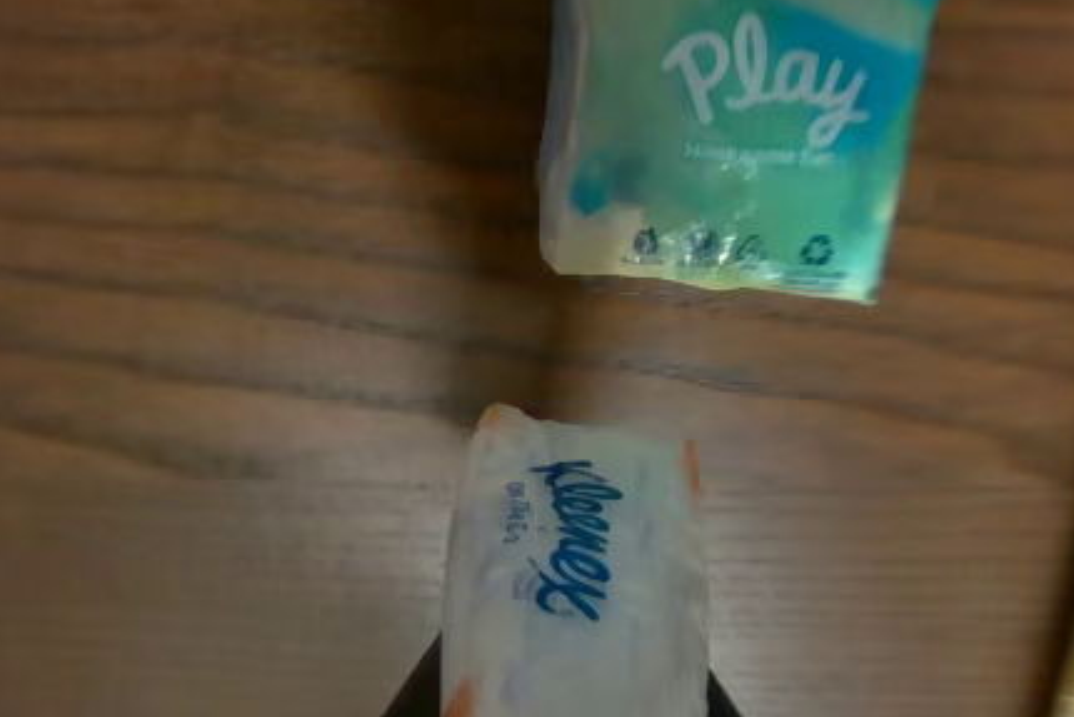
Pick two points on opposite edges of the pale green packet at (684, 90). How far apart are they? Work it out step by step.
Actual size: about 5.0 cm
Edges: (553, 78), (912, 111)
Size in the image = sqrt((912 - 553)^2 + (111 - 78)^2) = 361 px
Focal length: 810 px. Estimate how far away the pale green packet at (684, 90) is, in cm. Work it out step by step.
Depth = focal length * actual size / size in the image = 810 * 5.0 / 361 = 11.2 cm
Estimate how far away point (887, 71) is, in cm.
11.0
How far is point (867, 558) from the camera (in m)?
0.167
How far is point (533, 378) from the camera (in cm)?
15.6
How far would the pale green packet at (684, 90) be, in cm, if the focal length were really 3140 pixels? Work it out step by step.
Depth = focal length * actual size / size in the image = 3140 * 5.0 / 361 = 43.5 cm
